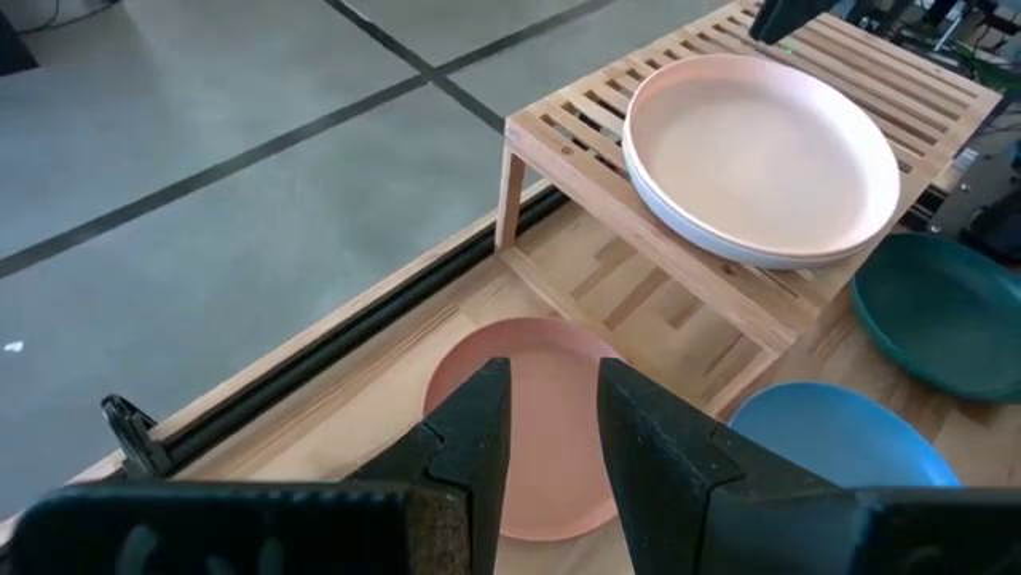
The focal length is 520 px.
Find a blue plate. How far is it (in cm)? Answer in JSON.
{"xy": [814, 422], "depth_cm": 44.6}
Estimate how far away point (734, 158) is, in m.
0.38
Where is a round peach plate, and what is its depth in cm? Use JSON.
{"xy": [559, 495], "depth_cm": 40.0}
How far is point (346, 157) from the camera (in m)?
1.84
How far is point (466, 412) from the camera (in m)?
0.08
